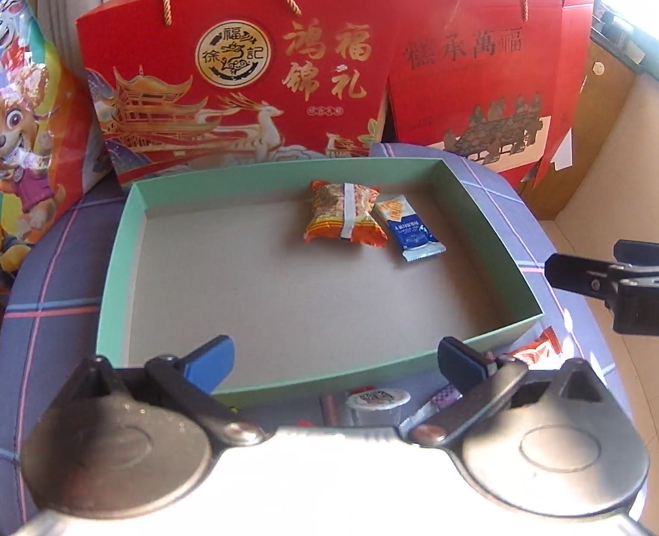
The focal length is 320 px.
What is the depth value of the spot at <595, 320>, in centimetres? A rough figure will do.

around 36 centimetres

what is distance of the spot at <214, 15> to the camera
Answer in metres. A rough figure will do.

around 0.20 metres

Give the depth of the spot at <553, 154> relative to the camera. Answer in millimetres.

around 635 millimetres

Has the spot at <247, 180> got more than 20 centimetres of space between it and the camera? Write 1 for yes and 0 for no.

1

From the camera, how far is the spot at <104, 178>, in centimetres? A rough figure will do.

around 38 centimetres

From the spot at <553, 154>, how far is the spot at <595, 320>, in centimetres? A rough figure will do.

around 49 centimetres

